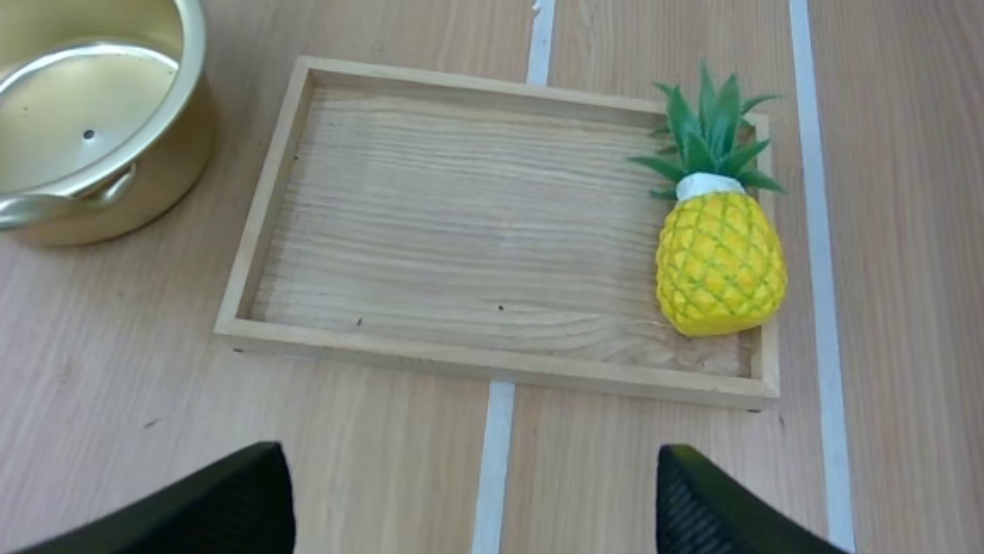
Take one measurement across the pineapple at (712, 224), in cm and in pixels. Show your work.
Physical size ≈ 11.8 cm
Edge pixels: (700, 93), (722, 333)
Apparent size = sqrt((722 - 700)^2 + (333 - 93)^2) = 241 px
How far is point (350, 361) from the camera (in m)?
0.316
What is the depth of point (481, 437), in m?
0.311
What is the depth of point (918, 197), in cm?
37.7
